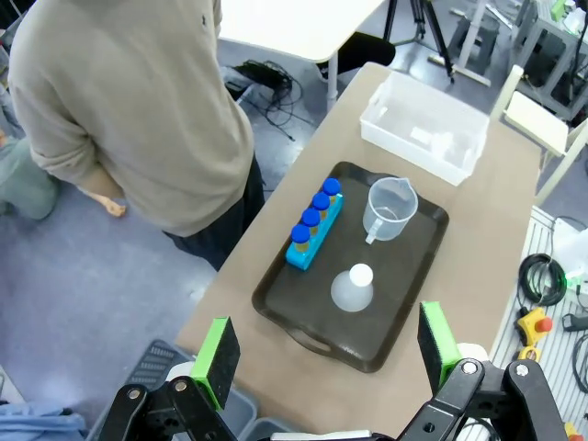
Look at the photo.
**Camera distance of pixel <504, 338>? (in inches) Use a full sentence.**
From the lens, pixel <504, 338> is about 28.4 in away.

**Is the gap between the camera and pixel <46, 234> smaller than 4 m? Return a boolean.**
true

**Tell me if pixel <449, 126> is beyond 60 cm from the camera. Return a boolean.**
true

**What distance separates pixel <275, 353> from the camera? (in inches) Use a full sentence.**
Relative to the camera, pixel <275, 353> sits at a depth of 24.6 in.

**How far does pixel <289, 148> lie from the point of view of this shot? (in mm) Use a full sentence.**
The distance from the camera to pixel <289, 148> is 1913 mm.

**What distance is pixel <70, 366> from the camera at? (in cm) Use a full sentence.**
Pixel <70, 366> has a depth from the camera of 147.4 cm.

